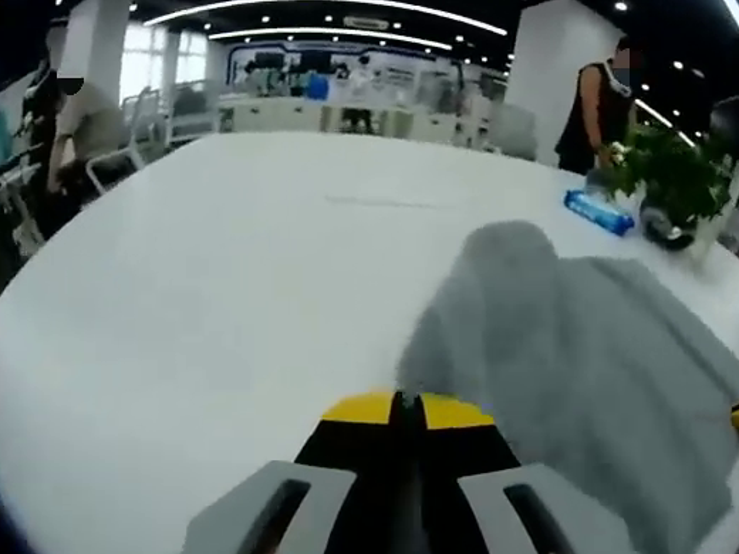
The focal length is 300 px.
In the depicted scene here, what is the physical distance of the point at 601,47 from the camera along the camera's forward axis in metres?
1.714

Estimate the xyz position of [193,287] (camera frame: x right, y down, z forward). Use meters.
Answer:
(-0.164, 0.011, 0.247)

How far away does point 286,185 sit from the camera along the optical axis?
0.483 m

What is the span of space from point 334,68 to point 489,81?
2858 mm

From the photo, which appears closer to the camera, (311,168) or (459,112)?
(311,168)

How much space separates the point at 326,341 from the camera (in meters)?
0.212

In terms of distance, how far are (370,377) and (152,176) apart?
67.2 centimetres

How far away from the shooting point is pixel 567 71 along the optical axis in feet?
7.014

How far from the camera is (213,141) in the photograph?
871 mm

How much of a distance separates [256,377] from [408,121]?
2760mm

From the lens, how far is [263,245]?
31.6cm

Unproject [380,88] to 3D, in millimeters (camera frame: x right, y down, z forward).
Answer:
(66, -2005, 2782)

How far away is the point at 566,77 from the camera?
2.174m

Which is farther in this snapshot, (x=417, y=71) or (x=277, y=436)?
(x=417, y=71)

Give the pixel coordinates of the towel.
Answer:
[576,364]

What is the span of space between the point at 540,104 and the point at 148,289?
375.6 centimetres

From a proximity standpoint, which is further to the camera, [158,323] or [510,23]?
[510,23]

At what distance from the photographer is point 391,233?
1.183 feet
